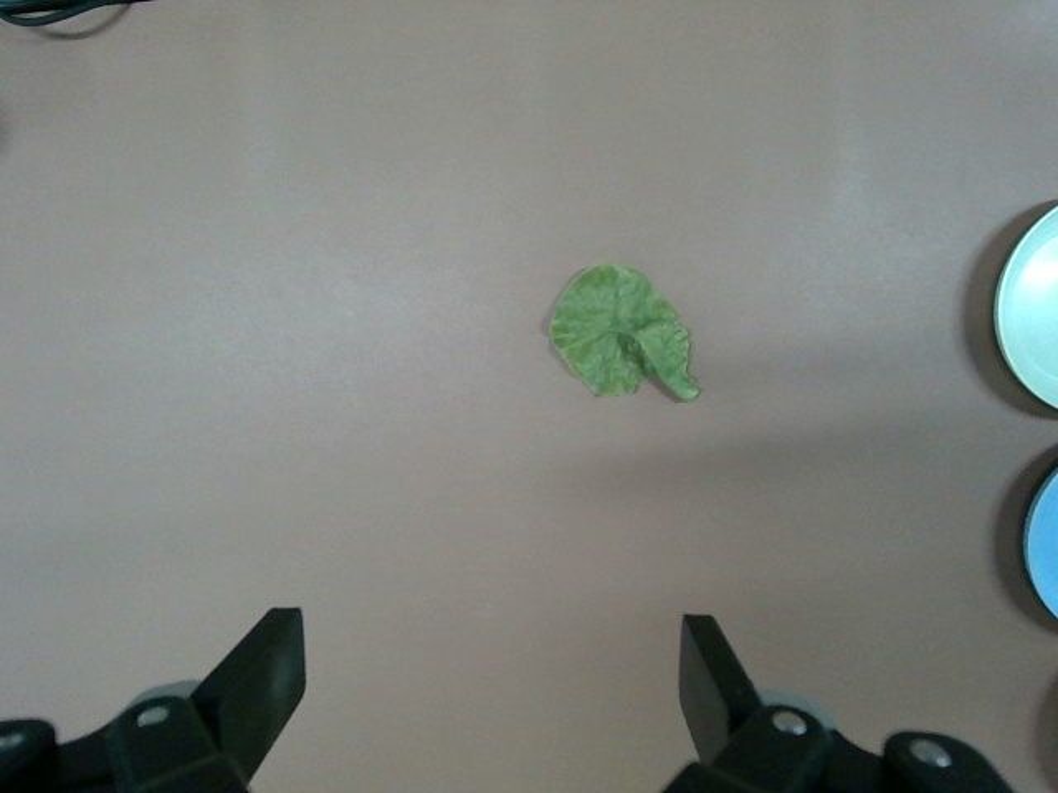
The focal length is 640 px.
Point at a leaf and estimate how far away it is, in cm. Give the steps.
Pixel: (619, 334)
Endpoints: (585, 384), (669, 305)
Size in the image = sqrt((669 - 585)^2 + (384 - 305)^2) = 115 px
True size ≈ 10.3 cm
Distance = focal length * true size / size in the image = 640 * 10.3 / 115 = 57.3 cm
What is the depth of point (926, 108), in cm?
55.8
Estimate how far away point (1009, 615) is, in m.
0.600
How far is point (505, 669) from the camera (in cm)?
61.1
